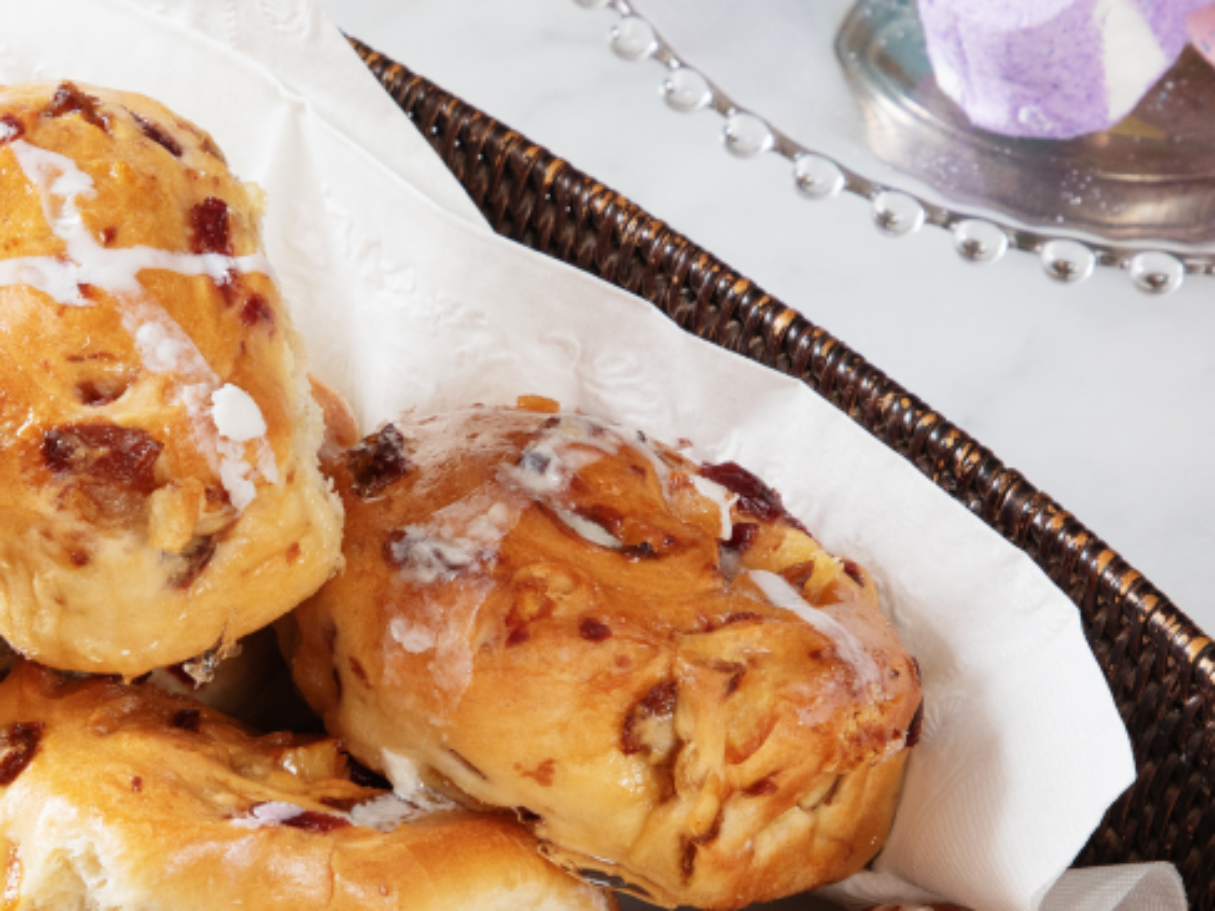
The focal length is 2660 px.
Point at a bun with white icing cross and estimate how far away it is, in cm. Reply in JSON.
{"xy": [611, 653], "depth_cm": 33.7}
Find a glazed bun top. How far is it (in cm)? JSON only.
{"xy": [217, 854], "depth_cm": 32.7}
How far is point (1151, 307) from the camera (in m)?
0.504
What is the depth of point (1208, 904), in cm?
36.4
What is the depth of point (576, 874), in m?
0.347
